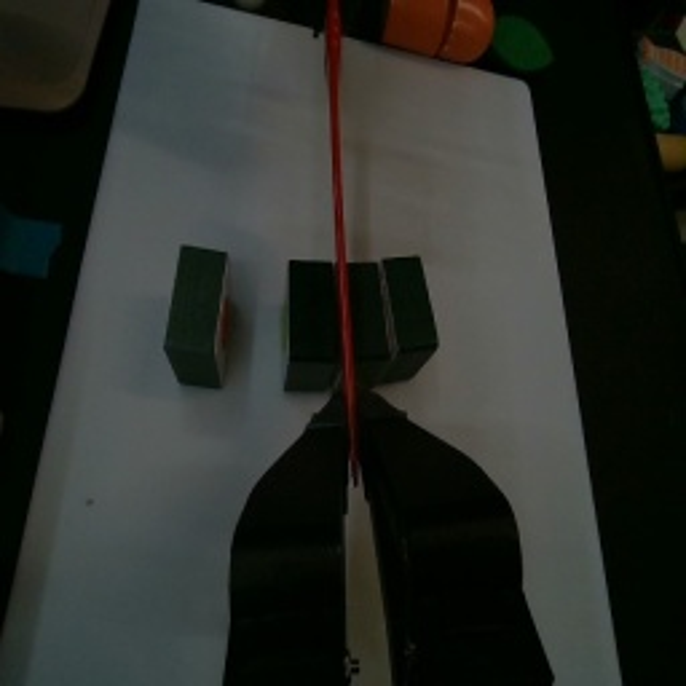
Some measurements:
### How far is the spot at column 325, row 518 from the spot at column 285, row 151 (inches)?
7.6 inches.

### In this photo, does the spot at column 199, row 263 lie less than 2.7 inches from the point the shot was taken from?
No.

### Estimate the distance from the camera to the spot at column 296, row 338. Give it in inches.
6.5 inches.

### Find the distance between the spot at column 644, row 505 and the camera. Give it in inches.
8.4 inches.

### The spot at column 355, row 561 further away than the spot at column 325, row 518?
Yes.

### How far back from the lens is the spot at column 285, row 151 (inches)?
9.2 inches.

